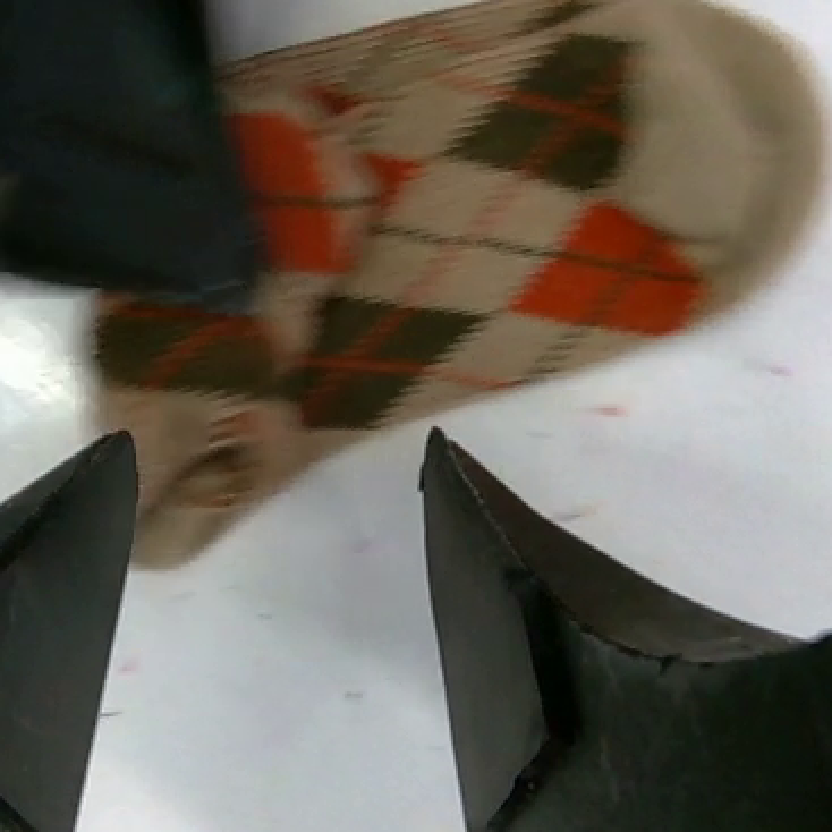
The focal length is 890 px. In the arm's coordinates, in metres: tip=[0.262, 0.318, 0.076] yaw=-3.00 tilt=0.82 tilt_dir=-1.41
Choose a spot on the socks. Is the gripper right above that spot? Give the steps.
Socks: pixel (518, 218)
Spot straight below the gripper: (289, 423)
Gap right in the picture ≈ 0.051 m
Gap up in the picture ≈ 0.044 m
Picture right, in the arm's axes = (cos(yaw), sin(yaw)) = (cos(-3.00), sin(-3.00)) = (-0.990, -0.141)
Picture up, in the arm's axes = (-sin(yaw), cos(yaw)) = (0.141, -0.990)
Move = gap right · picture right + gap up · picture up = 0.051 · (-0.990, -0.141) + 0.044 · (0.141, -0.990) = (-0.044, -0.051) m
New position = tip + move = (0.262, 0.318) + (-0.044, -0.051) = (0.218, 0.267) m
Length of the move = √((-0.044)² + (-0.051)²) = 0.067 m
Lined up (within 0.02 m)? 0.067 ≥ 0.02, so no
